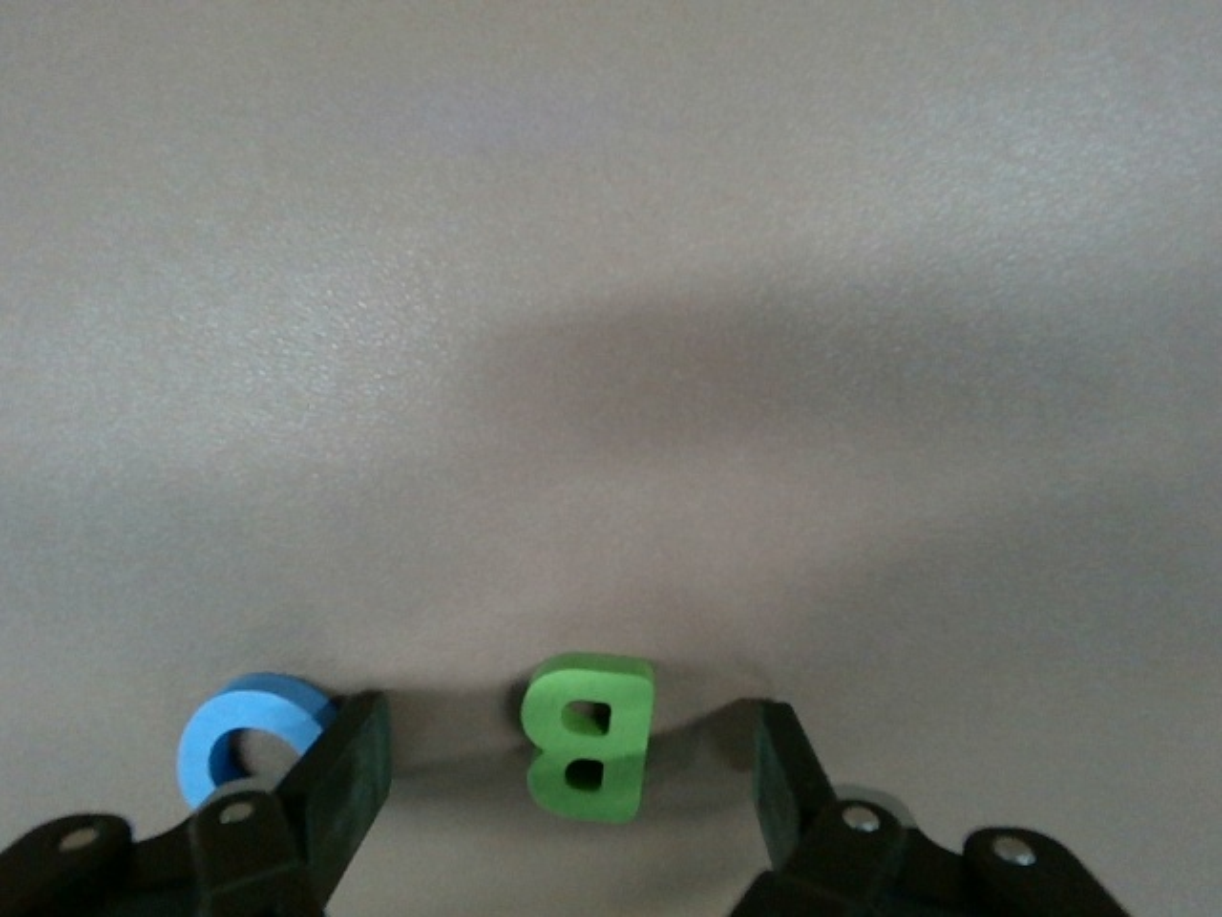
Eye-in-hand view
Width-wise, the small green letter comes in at 2.3 cm.
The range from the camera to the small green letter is 14.4 cm.
